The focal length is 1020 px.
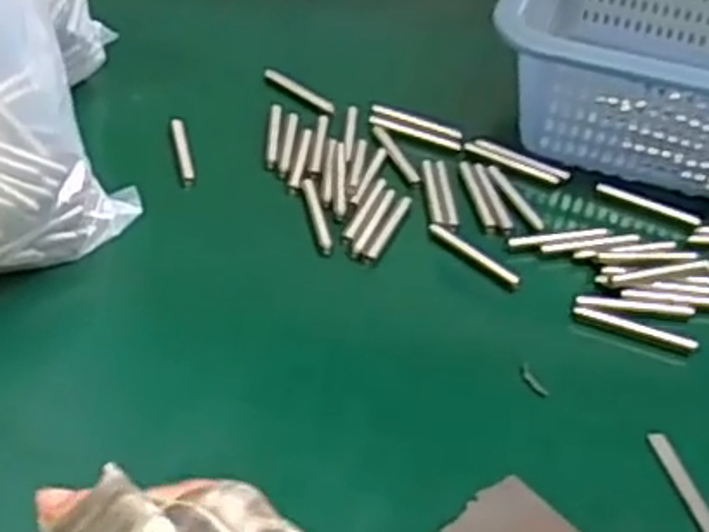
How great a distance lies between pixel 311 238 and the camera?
0.551m

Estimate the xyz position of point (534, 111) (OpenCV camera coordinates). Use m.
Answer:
(0.105, -0.090, 0.607)

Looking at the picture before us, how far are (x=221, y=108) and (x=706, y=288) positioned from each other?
300 millimetres

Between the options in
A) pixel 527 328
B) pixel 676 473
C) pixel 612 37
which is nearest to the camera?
pixel 676 473

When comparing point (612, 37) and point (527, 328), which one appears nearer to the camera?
point (527, 328)

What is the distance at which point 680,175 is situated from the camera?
624 millimetres

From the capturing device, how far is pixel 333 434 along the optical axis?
0.460m

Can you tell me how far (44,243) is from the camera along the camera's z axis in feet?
1.624

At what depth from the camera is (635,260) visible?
55.4 cm

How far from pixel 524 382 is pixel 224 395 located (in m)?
0.141

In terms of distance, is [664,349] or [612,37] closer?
[664,349]

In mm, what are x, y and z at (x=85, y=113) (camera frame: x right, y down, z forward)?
(-170, -96, 630)

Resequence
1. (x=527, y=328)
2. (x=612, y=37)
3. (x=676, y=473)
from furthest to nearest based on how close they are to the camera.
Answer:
(x=612, y=37)
(x=527, y=328)
(x=676, y=473)

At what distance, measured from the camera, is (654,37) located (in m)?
0.751

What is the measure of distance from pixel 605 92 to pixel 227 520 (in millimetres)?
477

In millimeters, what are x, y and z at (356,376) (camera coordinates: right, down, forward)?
(0, 53, 489)

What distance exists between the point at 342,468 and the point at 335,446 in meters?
0.014

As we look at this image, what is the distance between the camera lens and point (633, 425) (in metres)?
0.479

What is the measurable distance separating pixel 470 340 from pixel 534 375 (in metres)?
0.036

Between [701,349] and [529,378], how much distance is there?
0.094 meters

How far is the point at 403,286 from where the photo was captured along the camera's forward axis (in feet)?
1.749

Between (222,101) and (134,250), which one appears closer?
(134,250)

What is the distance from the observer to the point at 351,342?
19.86 inches
